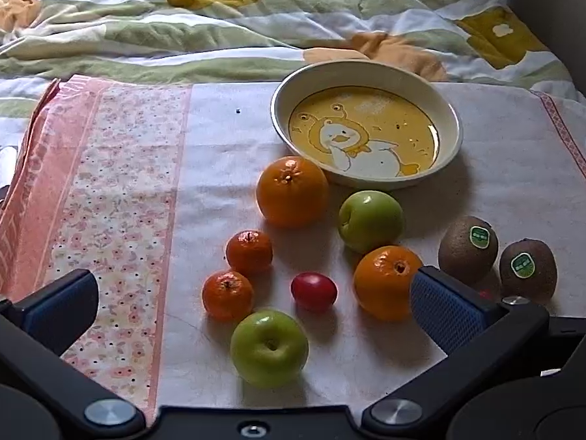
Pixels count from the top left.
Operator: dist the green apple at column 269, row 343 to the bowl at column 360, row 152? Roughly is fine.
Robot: 24cm
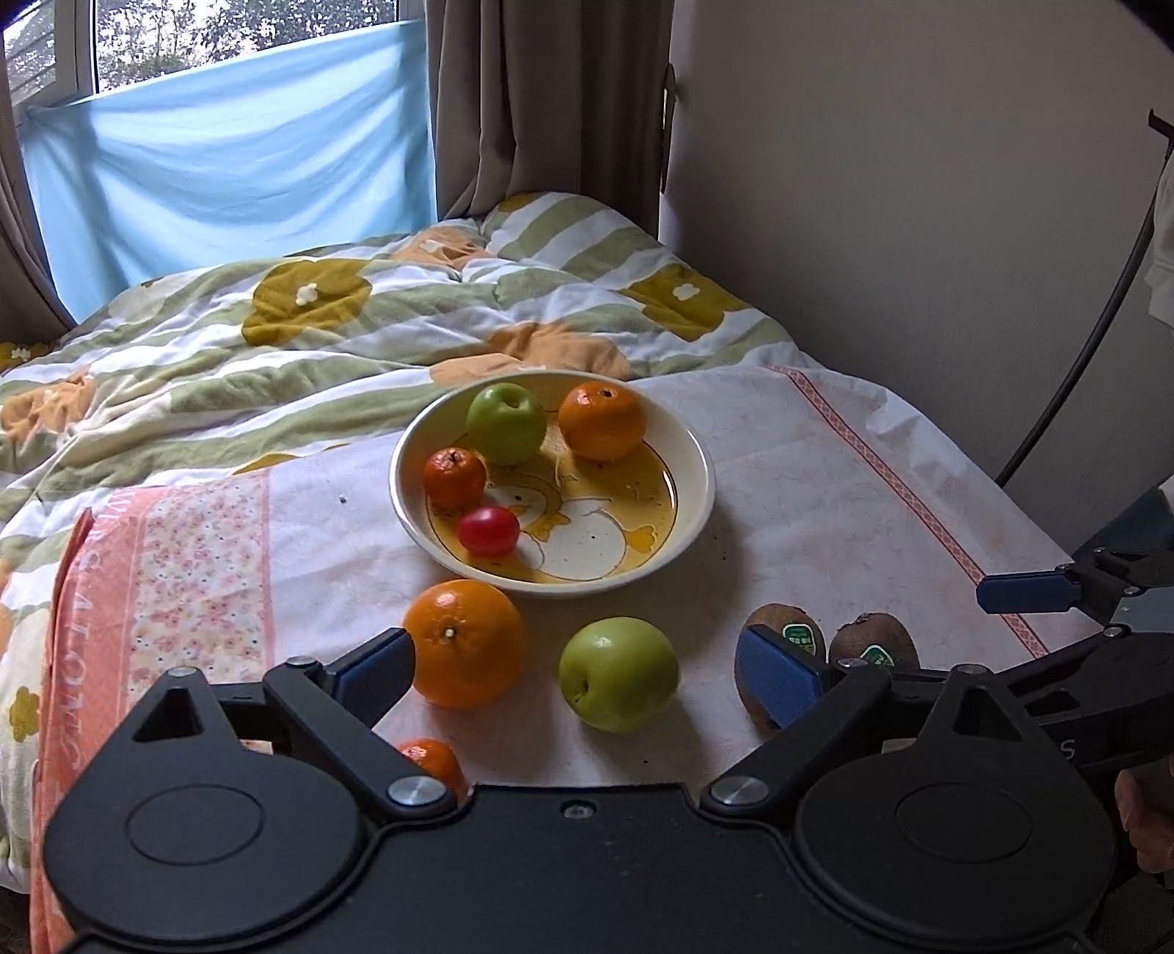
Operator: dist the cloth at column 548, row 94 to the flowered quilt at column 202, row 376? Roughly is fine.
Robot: 95cm
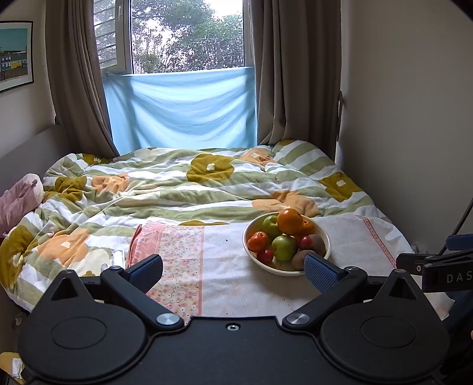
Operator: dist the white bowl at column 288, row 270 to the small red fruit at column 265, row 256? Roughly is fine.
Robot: 6cm
